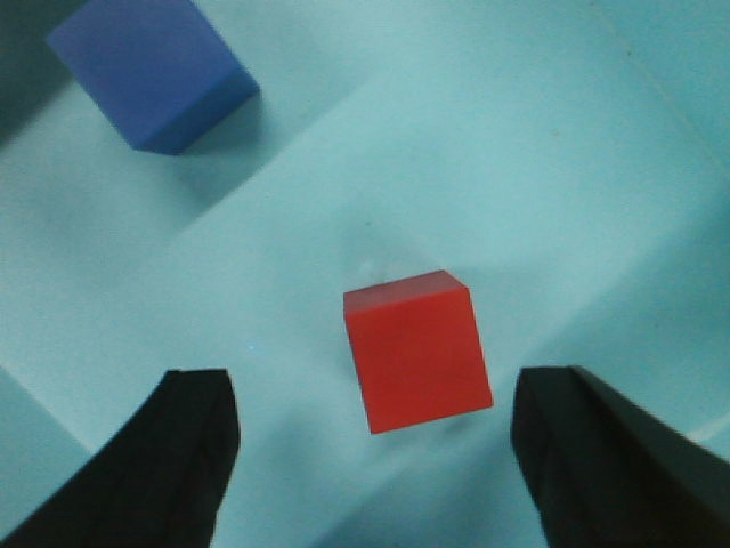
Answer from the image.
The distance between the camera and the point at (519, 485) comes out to 196 millimeters.
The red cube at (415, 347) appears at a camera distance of 159 millimeters.
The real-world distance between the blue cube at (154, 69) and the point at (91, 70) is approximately 15 millimeters.
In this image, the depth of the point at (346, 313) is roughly 159 millimeters.
